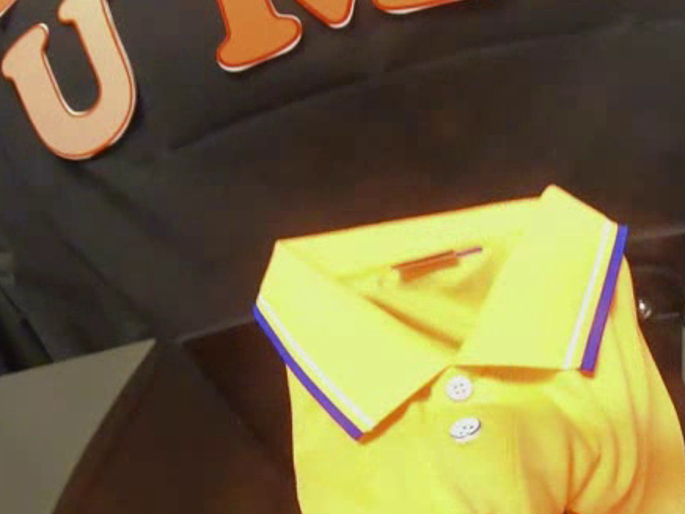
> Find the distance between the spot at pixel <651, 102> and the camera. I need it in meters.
0.510 m
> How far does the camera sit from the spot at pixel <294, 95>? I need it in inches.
24.5 in
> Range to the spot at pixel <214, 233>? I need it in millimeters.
766 mm
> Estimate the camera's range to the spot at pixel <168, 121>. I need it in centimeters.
68.3 cm
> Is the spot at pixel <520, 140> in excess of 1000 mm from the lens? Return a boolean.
false
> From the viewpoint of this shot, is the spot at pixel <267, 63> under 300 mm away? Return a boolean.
false
